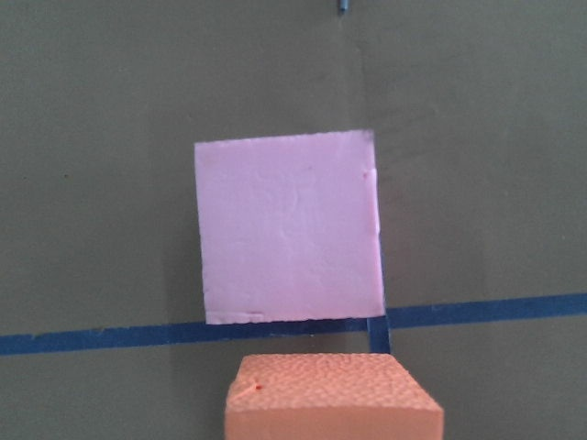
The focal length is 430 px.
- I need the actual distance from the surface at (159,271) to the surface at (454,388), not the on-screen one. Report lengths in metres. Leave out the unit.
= 0.143
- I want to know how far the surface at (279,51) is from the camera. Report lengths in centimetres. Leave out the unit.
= 19.5
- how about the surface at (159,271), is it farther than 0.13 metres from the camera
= Yes.
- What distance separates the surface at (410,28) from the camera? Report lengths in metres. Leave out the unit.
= 0.191
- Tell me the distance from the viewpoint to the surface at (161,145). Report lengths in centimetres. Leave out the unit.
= 19.7
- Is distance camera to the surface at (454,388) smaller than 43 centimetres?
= Yes.
